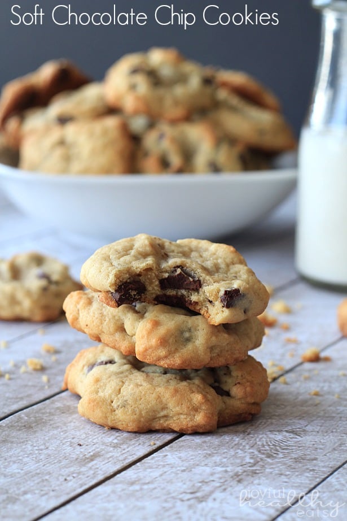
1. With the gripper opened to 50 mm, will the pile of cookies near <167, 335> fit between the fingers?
no
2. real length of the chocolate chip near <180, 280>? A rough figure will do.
about 14 mm
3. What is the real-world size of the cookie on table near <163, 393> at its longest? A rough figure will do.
about 73 mm
